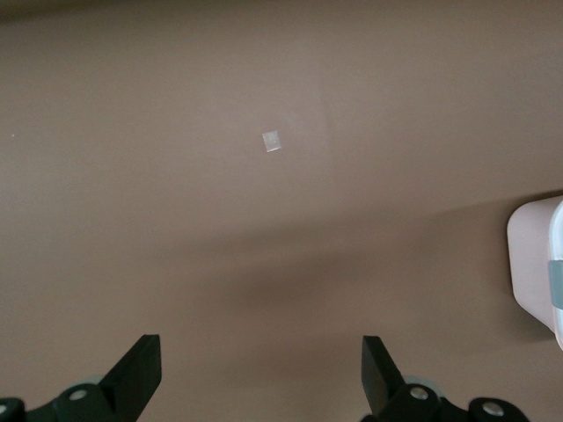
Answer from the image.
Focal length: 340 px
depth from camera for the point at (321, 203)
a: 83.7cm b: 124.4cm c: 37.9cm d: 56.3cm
d: 56.3cm
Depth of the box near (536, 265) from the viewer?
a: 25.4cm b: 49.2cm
b: 49.2cm
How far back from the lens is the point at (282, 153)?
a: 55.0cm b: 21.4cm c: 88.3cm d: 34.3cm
a: 55.0cm
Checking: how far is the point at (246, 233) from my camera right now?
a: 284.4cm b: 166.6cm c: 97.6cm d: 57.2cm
d: 57.2cm
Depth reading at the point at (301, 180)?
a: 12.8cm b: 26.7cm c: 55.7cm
c: 55.7cm
